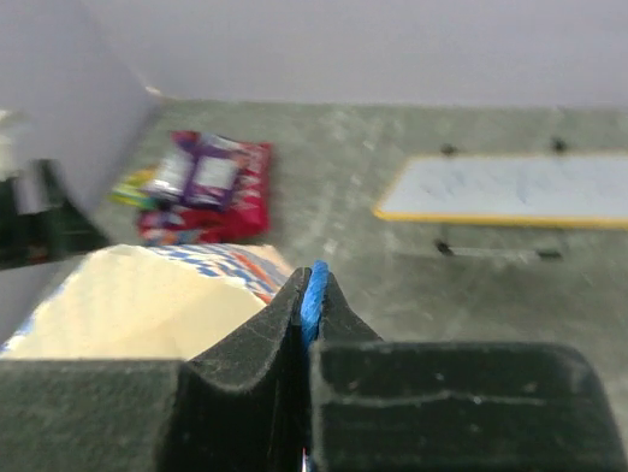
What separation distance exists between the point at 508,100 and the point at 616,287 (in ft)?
1.067

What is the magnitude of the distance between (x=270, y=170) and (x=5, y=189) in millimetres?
420

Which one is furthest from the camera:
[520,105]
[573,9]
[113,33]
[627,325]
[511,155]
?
[113,33]

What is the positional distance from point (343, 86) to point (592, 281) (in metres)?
0.495

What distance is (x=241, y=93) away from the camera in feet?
3.042

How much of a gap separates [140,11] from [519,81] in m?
0.651

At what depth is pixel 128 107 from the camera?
98.6 centimetres

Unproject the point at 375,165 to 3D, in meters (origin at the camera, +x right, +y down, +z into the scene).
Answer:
(0.098, -0.111, 0.738)

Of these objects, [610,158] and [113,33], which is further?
[113,33]

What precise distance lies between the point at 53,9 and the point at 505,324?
884mm

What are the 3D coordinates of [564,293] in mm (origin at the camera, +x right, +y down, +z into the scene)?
(295, 67, 544)

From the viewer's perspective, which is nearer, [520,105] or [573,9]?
[573,9]

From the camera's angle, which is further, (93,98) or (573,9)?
(93,98)

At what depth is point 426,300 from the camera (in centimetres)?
59.7

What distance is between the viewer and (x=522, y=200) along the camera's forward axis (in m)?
0.495

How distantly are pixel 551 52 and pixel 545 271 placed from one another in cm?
29.7

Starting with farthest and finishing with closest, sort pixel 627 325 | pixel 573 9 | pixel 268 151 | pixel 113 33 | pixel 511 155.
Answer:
pixel 113 33 → pixel 268 151 → pixel 511 155 → pixel 573 9 → pixel 627 325

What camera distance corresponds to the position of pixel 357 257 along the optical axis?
2.180 feet

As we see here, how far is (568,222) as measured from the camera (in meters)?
0.441

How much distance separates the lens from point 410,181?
596 millimetres

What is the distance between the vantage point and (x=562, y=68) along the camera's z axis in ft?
2.059

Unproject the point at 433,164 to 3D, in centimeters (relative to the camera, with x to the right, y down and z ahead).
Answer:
(16.5, -9.8, 64.1)

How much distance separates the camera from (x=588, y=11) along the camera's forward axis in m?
0.547
